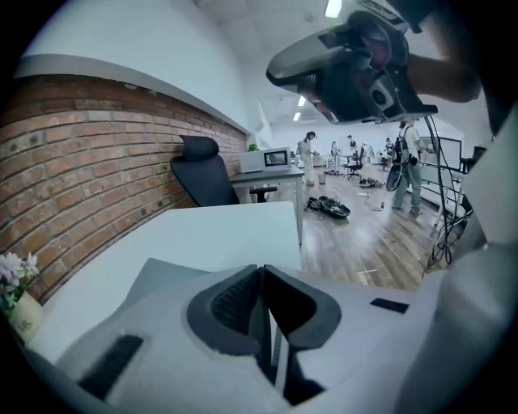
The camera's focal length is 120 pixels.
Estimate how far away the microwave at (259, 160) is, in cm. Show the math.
Real size ≈ 62.9 cm
Edges: (239, 163), (290, 157)
Size in the image = √((290 − 239)² + (163 − 157)²) = 51 px
Distance = focal length × real size ÷ size in the image = 120 × 62.9 ÷ 51 = 148.0 cm
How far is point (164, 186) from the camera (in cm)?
59.5
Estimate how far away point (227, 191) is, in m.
0.95
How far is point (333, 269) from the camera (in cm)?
87.7
